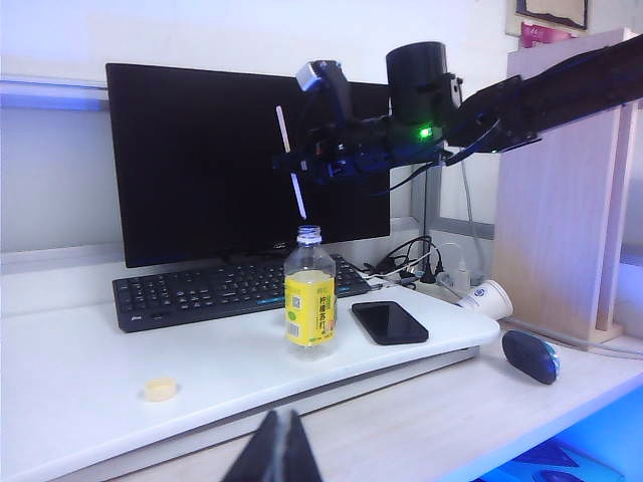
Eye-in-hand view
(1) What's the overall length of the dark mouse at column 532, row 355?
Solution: Maybe 3.6 in.
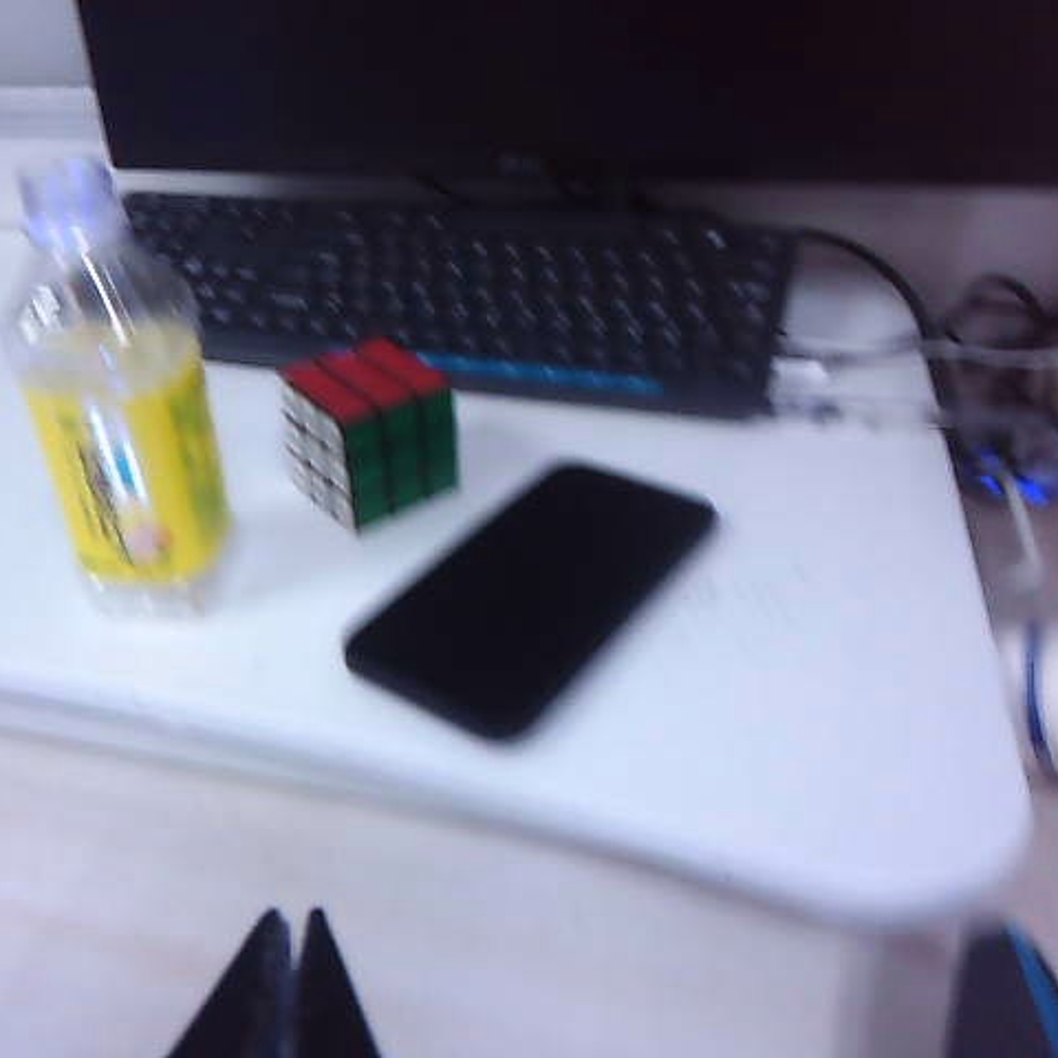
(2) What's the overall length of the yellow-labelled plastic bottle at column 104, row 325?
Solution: Maybe 6.8 in.
